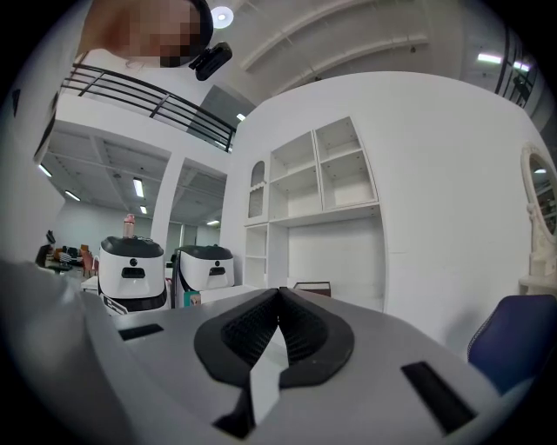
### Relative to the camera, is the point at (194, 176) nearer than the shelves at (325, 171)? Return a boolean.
false

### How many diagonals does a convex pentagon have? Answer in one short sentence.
A convex pentagon has five diagonals.

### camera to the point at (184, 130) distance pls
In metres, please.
1.66

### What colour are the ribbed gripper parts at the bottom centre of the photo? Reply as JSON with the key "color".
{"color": "black"}

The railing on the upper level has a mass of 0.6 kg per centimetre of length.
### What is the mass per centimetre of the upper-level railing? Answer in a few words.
0.6 kg per centimetre

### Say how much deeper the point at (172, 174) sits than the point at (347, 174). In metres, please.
0.61

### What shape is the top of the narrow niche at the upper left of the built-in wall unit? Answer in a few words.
Rounded, like an arch

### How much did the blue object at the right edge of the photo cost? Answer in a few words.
Can't tell from the photo

